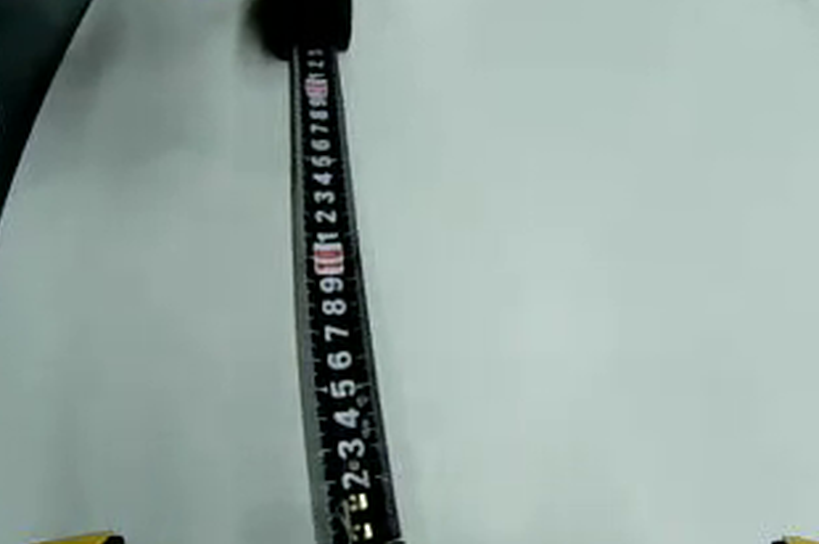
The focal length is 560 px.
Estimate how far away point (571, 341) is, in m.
0.192
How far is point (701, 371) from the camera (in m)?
0.186
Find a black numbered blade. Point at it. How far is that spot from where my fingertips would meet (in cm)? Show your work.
Where the fingertips would meet: pixel (462, 524), depth ≈ 12.5 cm
Black numbered blade: pixel (355, 513), depth ≈ 14.9 cm
Ahead = object depth − fingertip depth = 14.9 − 12.5 = 2.4 cm
Right of the fingertips ≈ -3.0 cm
Down from the fingertips ≈ 0.9 cm
Total distance = √(ahead² + right² + down²) = √(2.4² + (-3.0)² + 0.9²) = 3.9 cm
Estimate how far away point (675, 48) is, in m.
0.280
